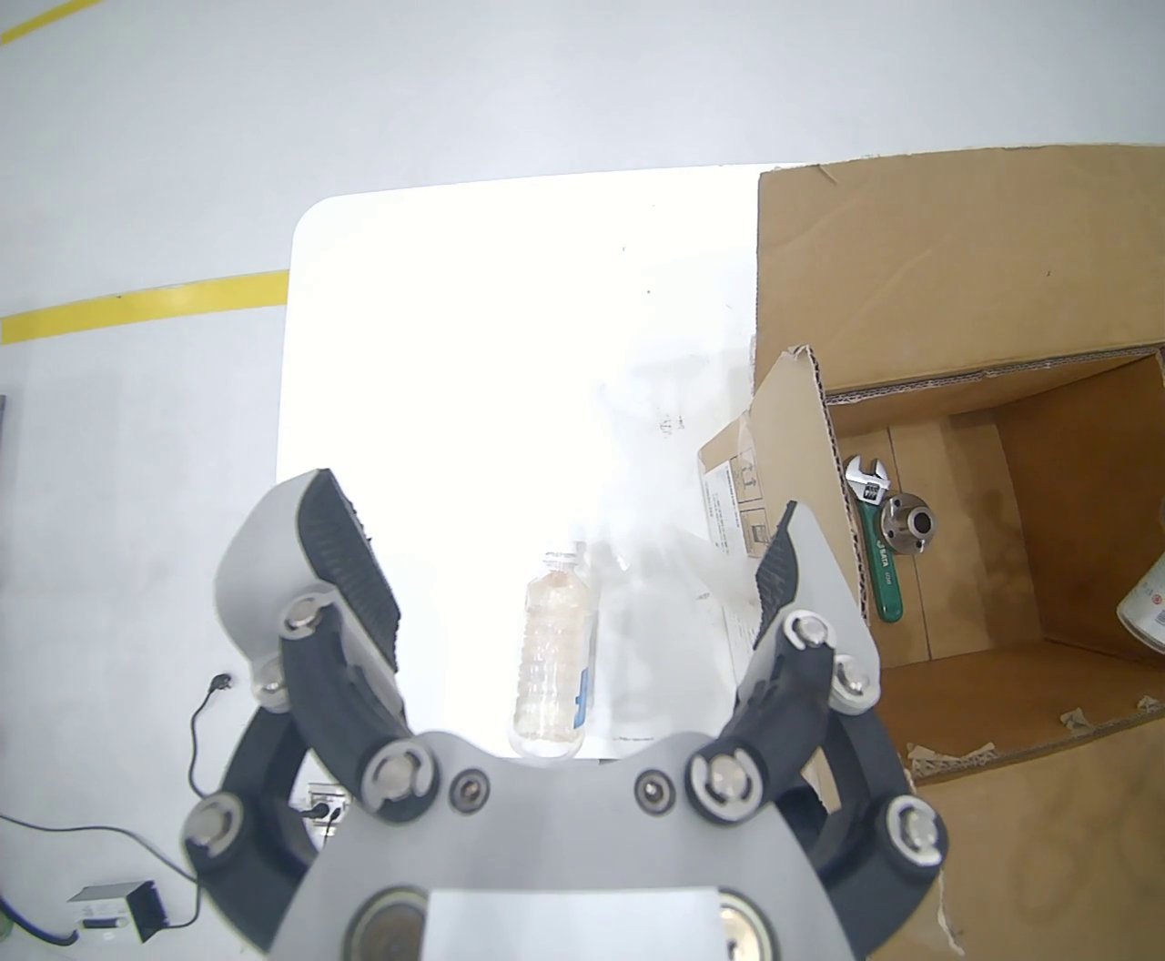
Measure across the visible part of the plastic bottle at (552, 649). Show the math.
True size ≈ 6.7 cm
Endpoints: (522, 646), (593, 653)
Size in pixels = √((593 − 522)² + (653 − 646)²) = 71 px
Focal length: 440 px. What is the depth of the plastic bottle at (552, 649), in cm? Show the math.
Distance from the camera = focal length × true size ÷ size in pixels = 440 × 6.7 ÷ 71 = 41.5 cm
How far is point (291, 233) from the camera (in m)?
1.16
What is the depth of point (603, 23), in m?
1.20
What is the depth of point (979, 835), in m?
0.21
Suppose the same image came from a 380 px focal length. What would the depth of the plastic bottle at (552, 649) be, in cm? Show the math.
Distance from the camera = focal length × true size ÷ size in pixels = 380 × 6.7 ÷ 71 = 35.9 cm
